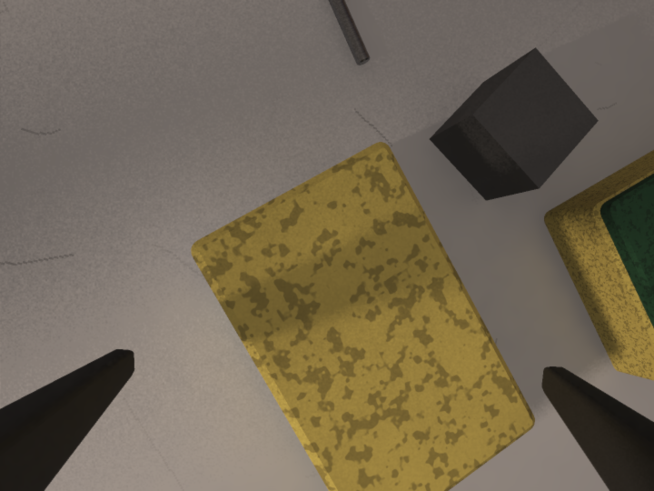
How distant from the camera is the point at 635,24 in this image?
0.640 feet

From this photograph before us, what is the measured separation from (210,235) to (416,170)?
0.08 meters

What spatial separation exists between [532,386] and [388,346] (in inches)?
2.95

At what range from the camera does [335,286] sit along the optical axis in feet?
0.43

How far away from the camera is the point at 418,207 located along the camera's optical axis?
5.45 inches

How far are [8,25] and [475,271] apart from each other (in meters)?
0.16

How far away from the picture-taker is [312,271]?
0.13m

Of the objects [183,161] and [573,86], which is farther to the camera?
[573,86]

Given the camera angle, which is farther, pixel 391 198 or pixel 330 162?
pixel 330 162

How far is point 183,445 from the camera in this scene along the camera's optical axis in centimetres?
15.4

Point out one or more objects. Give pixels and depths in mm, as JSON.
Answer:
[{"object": "block", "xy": [515, 128], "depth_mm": 149}, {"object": "sponge", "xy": [365, 331], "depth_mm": 134}]

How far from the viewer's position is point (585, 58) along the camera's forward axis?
190 millimetres

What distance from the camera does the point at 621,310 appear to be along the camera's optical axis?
167 mm

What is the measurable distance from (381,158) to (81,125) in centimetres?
8.7

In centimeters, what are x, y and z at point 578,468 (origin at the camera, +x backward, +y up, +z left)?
(-18.3, -7.8, -8.8)

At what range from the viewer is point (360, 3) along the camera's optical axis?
0.17 meters

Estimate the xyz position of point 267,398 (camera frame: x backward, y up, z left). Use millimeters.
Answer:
(-160, -47, 18)

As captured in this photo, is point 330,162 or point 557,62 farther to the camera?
point 557,62
